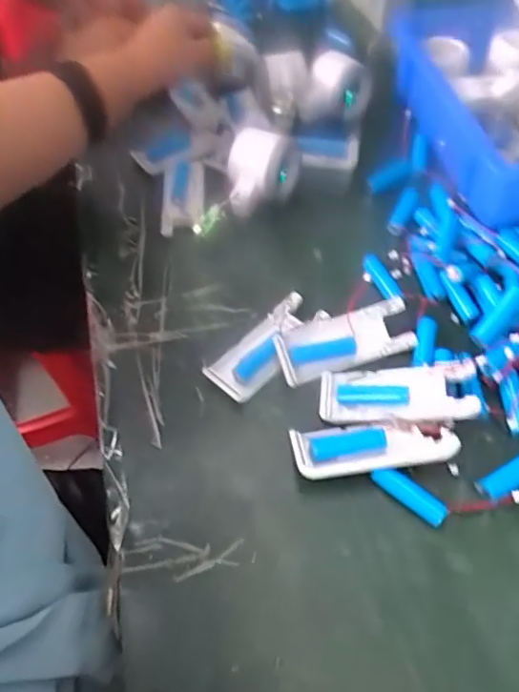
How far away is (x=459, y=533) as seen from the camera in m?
0.34

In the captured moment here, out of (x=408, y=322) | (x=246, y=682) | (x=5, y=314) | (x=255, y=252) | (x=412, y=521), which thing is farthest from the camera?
(x=5, y=314)

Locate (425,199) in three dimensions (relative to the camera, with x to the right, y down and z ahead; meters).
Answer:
(0.150, -0.132, 0.485)

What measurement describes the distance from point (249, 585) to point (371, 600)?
0.07 metres

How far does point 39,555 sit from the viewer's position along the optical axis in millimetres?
301

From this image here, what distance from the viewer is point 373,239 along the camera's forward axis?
475 millimetres

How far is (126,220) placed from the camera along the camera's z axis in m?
0.52

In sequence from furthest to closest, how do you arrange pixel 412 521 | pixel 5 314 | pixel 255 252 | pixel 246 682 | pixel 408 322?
pixel 5 314
pixel 255 252
pixel 408 322
pixel 412 521
pixel 246 682

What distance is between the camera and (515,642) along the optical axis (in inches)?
11.87

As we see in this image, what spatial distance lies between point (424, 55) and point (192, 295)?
1.130 ft

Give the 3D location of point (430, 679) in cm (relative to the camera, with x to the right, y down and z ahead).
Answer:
(9.3, 18.2, 29.3)

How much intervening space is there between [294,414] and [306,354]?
0.154ft

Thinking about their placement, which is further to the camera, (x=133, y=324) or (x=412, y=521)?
(x=133, y=324)

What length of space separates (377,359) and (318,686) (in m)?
0.21

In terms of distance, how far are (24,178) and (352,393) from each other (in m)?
0.35

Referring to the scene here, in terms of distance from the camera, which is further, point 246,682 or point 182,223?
point 182,223

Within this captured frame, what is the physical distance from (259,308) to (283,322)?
1.08 inches

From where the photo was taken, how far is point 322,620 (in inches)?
12.37

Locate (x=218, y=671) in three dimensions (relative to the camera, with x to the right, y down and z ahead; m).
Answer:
(-0.023, 0.183, 0.302)

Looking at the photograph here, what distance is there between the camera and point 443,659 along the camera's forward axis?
0.977ft

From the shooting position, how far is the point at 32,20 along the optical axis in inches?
31.79

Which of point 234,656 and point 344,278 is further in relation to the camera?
point 344,278

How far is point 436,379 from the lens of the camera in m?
0.37
